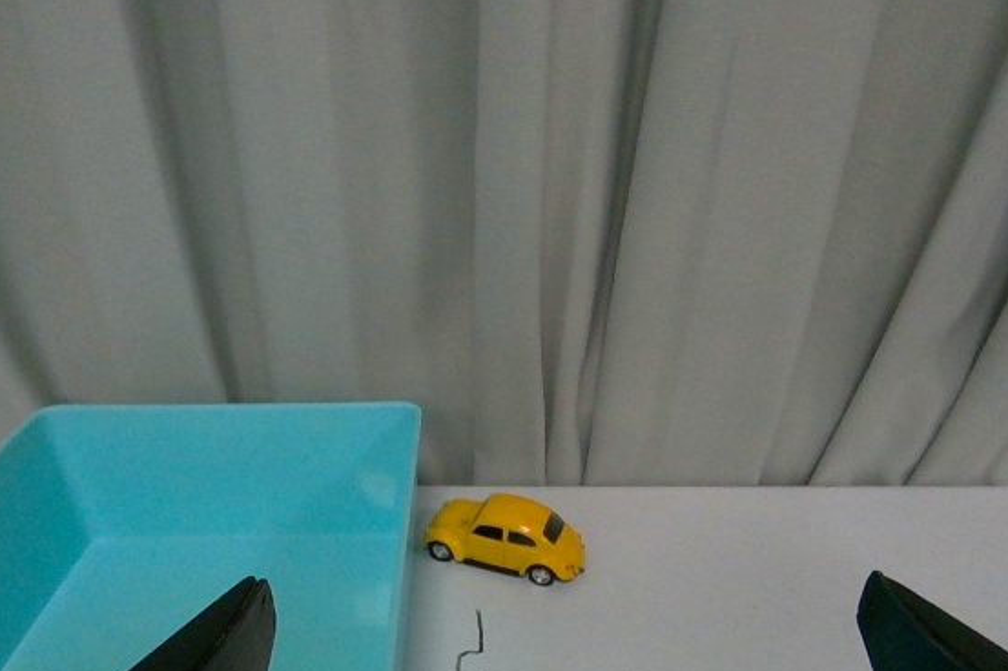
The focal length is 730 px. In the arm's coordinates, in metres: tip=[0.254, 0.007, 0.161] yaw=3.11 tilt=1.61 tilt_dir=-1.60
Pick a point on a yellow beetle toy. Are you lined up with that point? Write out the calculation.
Yellow beetle toy: pixel (507, 542)
Where the gripper would land if lowered vertically: below the image
Error right in the image ≈ 0.009 m
Error up in the image ≈ 0.295 m
Image right, in the arm's axes = (cos(yaw), sin(yaw)) = (cos(3.11), sin(3.11)) = (-1.000, 0.032)
Image up, in the arm's axes = (-sin(yaw), cos(yaw)) = (-0.032, -1.000)
Move = error right × image right + error up × image up = 0.009 × (-1.000, 0.032) + 0.295 × (-0.032, -1.000) = (-0.018, -0.295) m
Goal = tip + move = (0.254, 0.007) + (-0.018, -0.295) = (0.236, -0.288) m
Distance to move = √((-0.018)² + (-0.295)²) = 0.296 m
Lined up (within 0.02 m)? 0.296 ≥ 0.02, so no
